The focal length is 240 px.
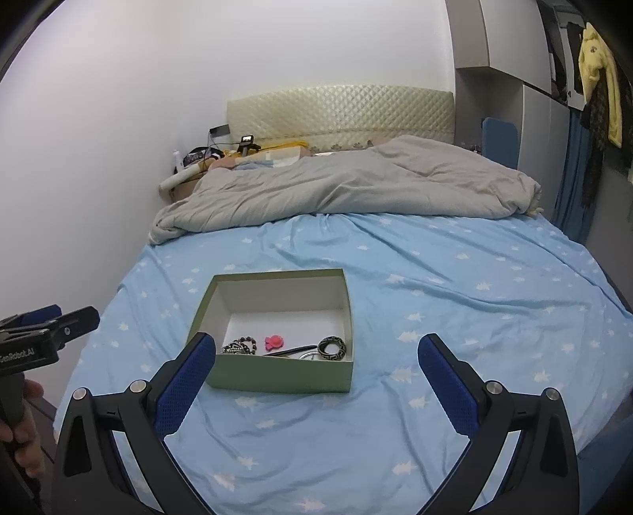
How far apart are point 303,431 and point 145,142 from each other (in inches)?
66.68

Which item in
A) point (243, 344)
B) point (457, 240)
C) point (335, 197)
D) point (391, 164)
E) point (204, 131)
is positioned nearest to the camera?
point (243, 344)

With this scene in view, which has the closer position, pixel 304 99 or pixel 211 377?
pixel 211 377

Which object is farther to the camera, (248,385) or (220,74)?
(220,74)

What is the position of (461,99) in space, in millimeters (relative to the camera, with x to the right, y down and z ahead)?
(1136, -1243, 1357)

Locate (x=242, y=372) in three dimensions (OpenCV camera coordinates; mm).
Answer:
(-103, 160, 302)

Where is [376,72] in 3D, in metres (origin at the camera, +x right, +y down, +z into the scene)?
(0.441, -1.360, 1.374)

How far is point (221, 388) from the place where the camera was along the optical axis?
0.339 m

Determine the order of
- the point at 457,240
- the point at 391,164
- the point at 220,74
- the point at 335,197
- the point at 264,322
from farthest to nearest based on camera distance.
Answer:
the point at 220,74 > the point at 391,164 > the point at 335,197 > the point at 457,240 > the point at 264,322

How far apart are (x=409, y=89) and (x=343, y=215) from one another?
1.371 meters

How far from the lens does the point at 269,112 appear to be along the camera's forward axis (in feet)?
4.953

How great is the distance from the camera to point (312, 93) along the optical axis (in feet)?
4.730

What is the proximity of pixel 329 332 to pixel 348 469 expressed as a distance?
24.6cm

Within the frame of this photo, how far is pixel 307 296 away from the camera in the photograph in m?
0.447

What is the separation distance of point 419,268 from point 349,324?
28.4 cm

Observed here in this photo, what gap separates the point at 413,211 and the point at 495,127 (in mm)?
1185

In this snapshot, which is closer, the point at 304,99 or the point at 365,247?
the point at 365,247

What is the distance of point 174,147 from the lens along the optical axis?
58.58 inches

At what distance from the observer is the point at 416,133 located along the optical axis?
153.8cm

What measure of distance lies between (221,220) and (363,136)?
4.240 feet

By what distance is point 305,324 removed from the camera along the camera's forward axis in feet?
1.469

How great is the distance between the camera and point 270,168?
1.258 metres

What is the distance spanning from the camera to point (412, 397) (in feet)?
0.989
